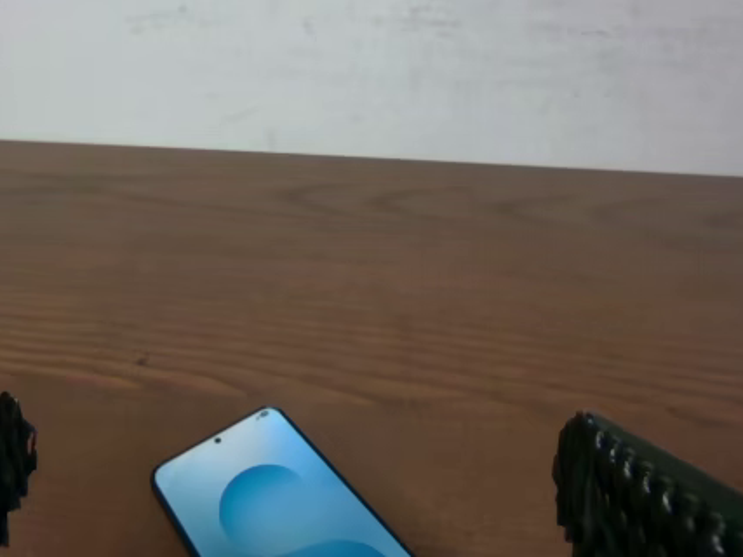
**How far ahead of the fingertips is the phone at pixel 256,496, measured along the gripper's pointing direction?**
Approximately 0.108 m.

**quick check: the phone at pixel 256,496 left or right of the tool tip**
Left.

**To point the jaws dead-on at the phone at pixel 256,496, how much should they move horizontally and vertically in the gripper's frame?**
Left by 0.016 m, down by 0.143 m.

